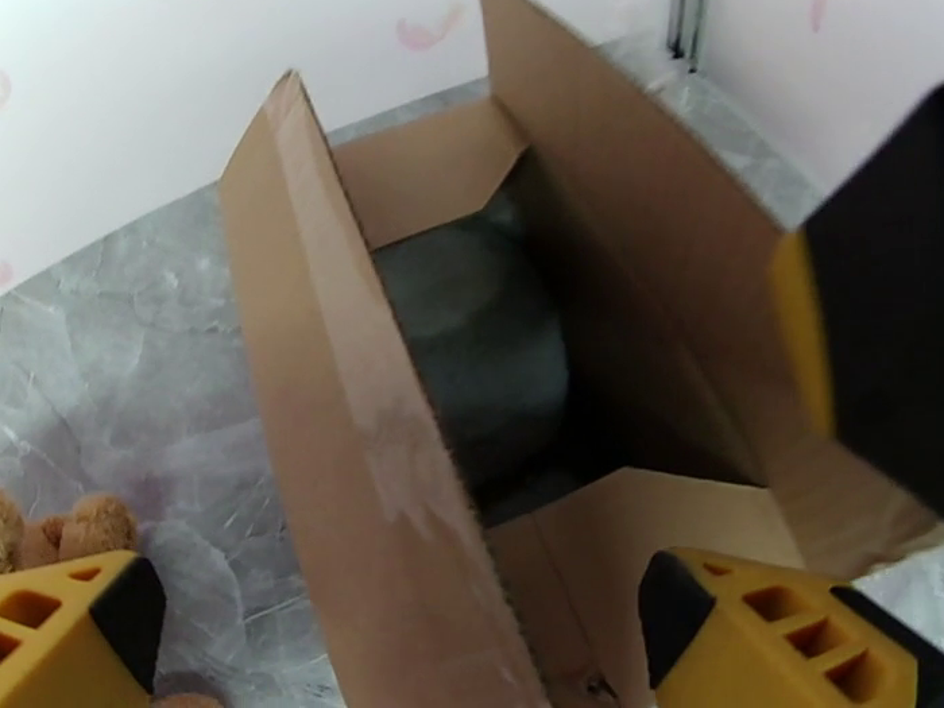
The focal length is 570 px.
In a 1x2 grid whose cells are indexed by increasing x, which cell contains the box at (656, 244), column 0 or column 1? column 1
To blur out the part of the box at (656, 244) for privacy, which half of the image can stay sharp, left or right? left
